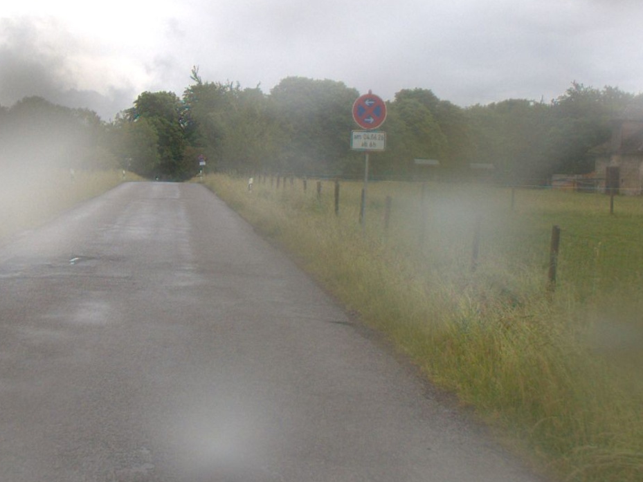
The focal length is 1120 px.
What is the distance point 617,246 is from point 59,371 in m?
22.7

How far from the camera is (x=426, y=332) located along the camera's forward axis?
11.0 meters

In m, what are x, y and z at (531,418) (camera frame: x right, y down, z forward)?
(1.33, 1.07, 7.39)

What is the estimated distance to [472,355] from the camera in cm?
951

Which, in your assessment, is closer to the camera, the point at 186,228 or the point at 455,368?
the point at 455,368

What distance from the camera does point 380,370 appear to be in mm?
9059

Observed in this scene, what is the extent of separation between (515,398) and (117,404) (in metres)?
2.70

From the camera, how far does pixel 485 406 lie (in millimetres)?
7988

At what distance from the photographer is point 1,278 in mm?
14202

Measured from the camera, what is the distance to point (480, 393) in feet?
27.6

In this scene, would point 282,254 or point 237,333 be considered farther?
point 282,254

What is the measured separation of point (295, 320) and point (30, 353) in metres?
3.42

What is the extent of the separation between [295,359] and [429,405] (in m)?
1.86

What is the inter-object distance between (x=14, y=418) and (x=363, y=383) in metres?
2.77

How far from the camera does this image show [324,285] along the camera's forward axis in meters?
15.6

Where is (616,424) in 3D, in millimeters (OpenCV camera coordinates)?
(1421, 845, 5665)

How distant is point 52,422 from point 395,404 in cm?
242

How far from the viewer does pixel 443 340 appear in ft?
34.0

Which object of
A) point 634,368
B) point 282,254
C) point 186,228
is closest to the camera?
point 634,368

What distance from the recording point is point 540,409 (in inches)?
297

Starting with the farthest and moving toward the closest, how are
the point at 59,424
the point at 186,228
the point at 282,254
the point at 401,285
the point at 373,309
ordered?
1. the point at 186,228
2. the point at 282,254
3. the point at 373,309
4. the point at 401,285
5. the point at 59,424

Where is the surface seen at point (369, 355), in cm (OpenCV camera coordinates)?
(41, 95, 984)

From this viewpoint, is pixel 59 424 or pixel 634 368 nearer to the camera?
pixel 59 424
